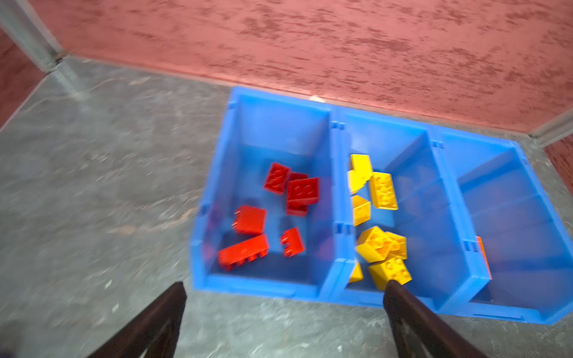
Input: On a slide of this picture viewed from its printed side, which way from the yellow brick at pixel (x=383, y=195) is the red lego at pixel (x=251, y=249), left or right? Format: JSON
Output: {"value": "left"}
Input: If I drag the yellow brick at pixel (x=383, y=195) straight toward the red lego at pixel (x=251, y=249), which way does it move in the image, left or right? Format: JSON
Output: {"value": "left"}
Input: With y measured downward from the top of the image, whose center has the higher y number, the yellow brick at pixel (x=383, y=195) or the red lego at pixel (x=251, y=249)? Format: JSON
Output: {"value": "the red lego"}
